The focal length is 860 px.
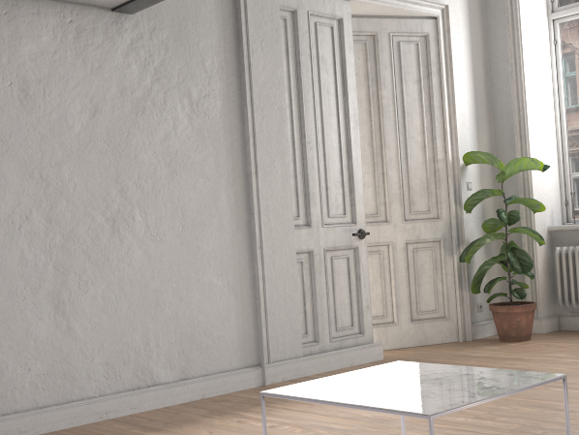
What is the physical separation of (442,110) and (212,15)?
8.33 ft

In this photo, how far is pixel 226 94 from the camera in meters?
5.82

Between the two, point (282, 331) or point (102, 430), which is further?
point (282, 331)

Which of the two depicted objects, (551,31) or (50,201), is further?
(551,31)

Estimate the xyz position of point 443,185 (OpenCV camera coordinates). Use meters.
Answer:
(1.33, -0.28, 7.44)

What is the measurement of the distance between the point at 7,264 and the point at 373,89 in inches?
145

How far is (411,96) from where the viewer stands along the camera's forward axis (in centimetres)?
739

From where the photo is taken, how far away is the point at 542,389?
5075 millimetres

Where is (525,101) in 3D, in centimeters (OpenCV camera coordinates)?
(210, -103, 769)

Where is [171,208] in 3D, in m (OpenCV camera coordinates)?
(-0.75, -0.06, 5.46)

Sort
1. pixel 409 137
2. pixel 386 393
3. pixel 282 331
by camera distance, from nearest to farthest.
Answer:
pixel 386 393 < pixel 282 331 < pixel 409 137

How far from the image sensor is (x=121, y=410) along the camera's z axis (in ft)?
16.7

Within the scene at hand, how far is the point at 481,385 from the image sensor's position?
10.6ft

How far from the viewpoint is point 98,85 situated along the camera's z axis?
5158mm

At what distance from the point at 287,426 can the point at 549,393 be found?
157 cm

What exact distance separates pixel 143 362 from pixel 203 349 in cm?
46

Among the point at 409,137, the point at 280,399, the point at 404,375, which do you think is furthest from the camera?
the point at 409,137

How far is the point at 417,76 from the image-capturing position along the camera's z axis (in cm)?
743

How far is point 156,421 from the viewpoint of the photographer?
487cm

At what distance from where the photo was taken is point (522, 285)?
24.5ft

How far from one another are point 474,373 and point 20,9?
3.20 metres

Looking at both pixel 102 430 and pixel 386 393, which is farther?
pixel 102 430

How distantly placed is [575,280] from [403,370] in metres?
4.35
